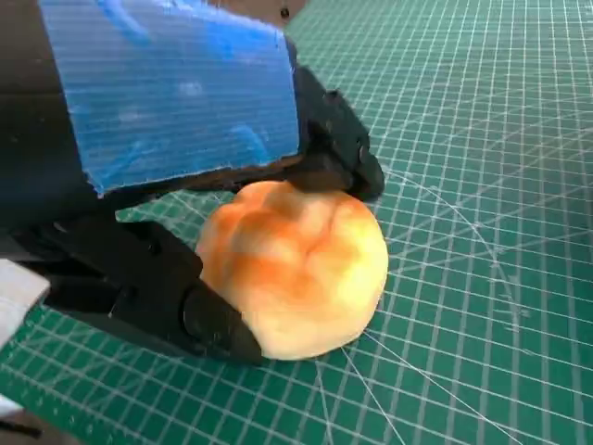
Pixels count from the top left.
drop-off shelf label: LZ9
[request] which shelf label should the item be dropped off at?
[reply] shelf LZ9
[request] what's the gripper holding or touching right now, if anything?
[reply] it's gripping a round bread bun that looks like a toy.
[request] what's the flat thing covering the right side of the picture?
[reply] it's a cutting mat with a grid of pale lines on it.
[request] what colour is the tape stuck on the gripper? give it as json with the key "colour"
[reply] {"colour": "blue"}
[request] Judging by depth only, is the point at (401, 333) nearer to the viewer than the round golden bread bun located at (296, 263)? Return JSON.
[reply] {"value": false}
